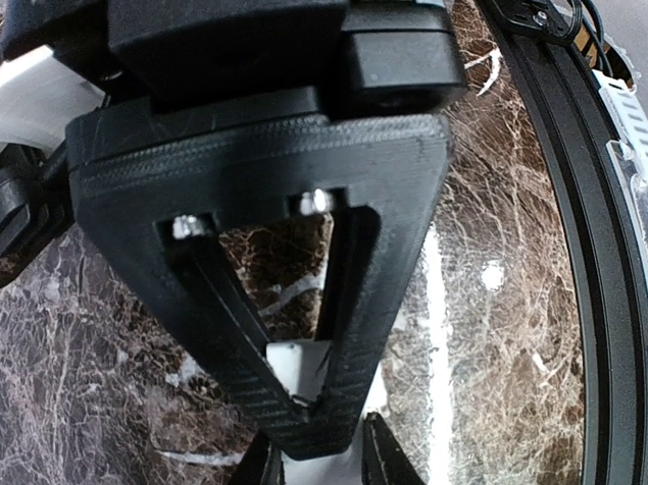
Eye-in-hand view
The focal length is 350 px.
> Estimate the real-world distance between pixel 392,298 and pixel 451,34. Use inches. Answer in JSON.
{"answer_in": 1.9}
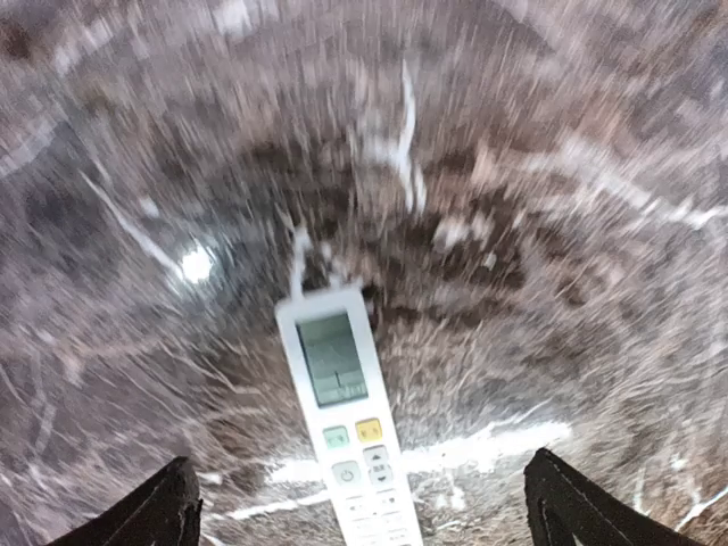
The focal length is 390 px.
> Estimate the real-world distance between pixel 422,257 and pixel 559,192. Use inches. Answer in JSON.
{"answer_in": 3.1}
